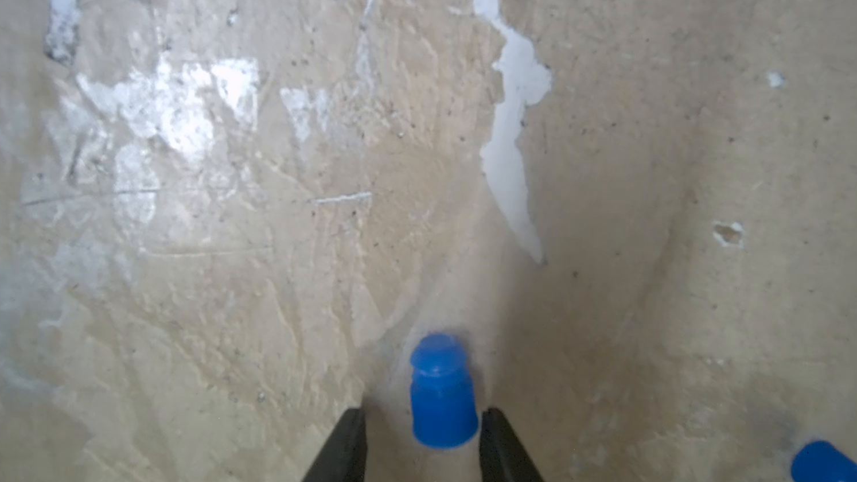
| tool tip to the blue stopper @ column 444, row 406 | 1.1 centimetres |
